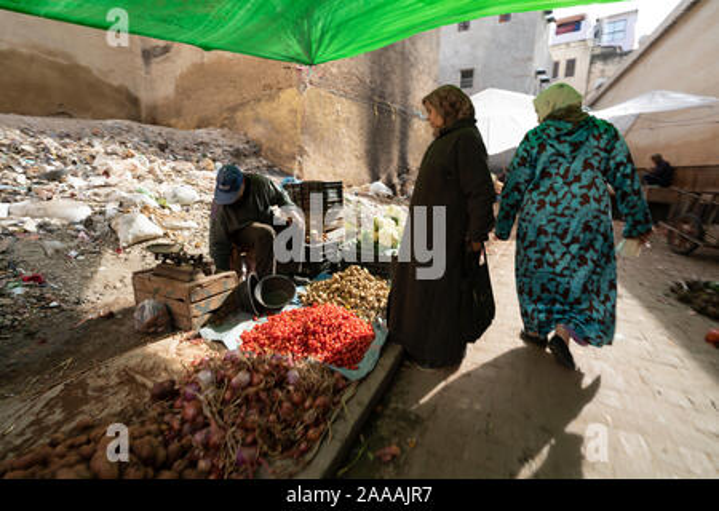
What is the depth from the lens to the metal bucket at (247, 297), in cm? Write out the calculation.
Opposite edges: (250, 272), (253, 315)
Real span across the view ≈ 40.0 cm
Apparent span = √((253 - 250)² + (315 - 272)²) = 43 px
Focal length ≈ 330 px
Depth = focal length × real span / apparent span = 330 × 40.0 / 43 = 307.0 cm
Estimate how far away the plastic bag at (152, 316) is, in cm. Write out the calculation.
Opposite edges: (133, 316), (171, 316)
Real span across the view ≈ 31.6 cm
Apparent span = 171 - 133 = 38 px
Depth = focal length × real span / apparent span = 330 × 31.6 / 38 = 274.4 cm
